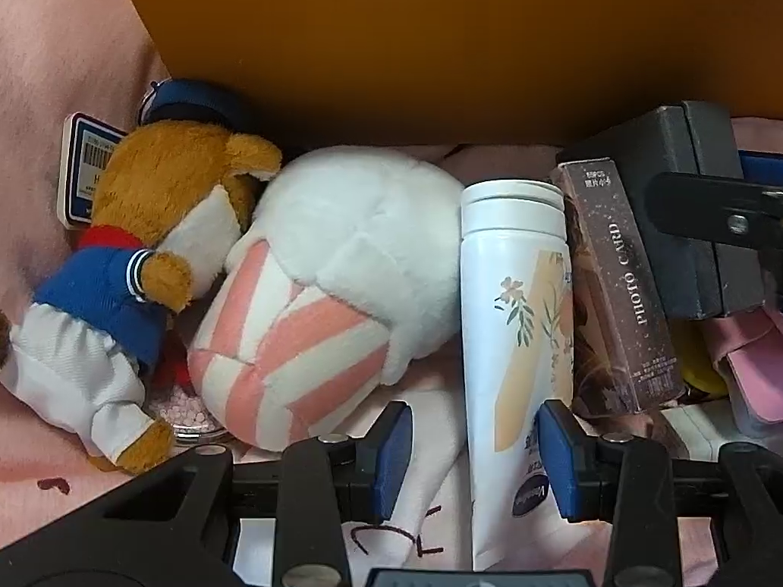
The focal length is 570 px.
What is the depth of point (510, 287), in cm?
16.0
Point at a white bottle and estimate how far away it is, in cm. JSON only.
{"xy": [516, 289], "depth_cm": 16.0}
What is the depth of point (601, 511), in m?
0.100
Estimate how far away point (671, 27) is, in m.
0.161
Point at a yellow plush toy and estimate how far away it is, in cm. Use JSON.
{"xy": [174, 196], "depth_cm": 14.7}
